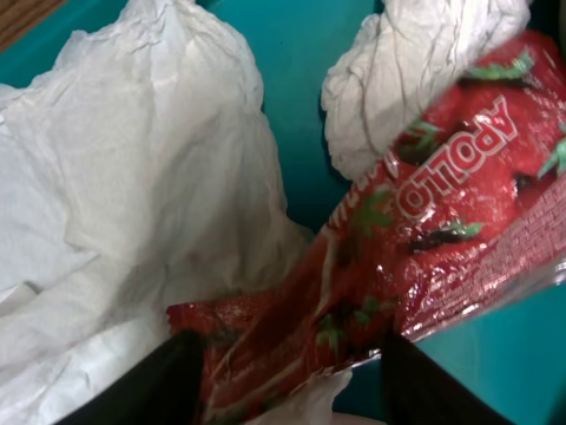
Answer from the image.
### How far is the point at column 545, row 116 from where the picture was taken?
Approximately 3.1 inches.

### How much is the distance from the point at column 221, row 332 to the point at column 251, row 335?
Approximately 0.4 inches.

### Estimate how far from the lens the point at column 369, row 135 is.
Approximately 3.9 inches.

